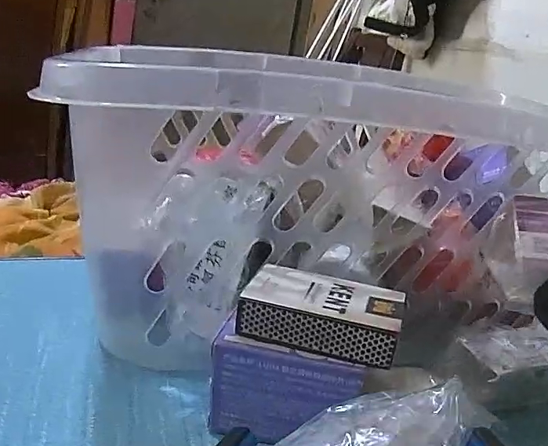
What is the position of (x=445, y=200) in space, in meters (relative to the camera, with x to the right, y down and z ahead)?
(0.072, -0.010, 0.240)

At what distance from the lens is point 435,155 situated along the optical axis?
0.23 meters

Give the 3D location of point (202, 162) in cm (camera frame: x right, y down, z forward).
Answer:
(-2.7, -2.3, 21.8)

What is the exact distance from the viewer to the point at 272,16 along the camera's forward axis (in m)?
2.69

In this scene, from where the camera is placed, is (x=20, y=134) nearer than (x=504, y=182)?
No

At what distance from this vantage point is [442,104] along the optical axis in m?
0.21

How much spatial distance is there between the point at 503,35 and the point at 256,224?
1201 mm

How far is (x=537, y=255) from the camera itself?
0.19m

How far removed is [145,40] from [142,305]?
254.0 centimetres

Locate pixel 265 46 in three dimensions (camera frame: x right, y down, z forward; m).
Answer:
(-0.058, -0.847, 2.732)

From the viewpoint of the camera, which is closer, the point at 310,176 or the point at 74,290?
the point at 310,176

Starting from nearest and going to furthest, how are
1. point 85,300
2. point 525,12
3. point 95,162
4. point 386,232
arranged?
point 95,162, point 386,232, point 85,300, point 525,12

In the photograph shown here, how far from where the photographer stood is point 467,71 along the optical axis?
136.3 cm

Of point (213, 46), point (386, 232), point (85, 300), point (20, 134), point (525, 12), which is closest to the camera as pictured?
point (386, 232)

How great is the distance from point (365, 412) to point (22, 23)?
238.8cm

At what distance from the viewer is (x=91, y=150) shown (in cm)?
21.6

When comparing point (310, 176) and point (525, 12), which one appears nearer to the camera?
point (310, 176)

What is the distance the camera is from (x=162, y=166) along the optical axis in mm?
217

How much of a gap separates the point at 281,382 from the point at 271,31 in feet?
8.87

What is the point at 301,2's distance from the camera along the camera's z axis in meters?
2.71

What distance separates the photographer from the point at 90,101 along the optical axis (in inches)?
7.80

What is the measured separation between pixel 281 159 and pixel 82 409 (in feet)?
0.41

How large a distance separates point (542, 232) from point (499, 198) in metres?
0.05
